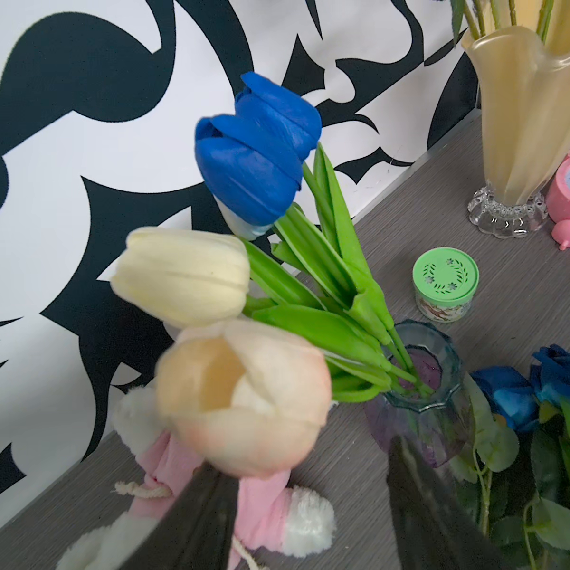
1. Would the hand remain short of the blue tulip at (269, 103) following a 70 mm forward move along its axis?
Yes.
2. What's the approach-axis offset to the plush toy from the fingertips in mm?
~89 mm.
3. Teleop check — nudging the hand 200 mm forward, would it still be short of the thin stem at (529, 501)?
No.
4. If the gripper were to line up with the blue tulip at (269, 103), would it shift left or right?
Left.
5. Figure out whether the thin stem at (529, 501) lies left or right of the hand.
Right.
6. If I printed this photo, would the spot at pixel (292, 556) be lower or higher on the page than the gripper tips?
Lower.
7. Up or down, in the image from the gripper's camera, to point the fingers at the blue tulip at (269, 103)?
Up.
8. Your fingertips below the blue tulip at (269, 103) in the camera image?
Yes.
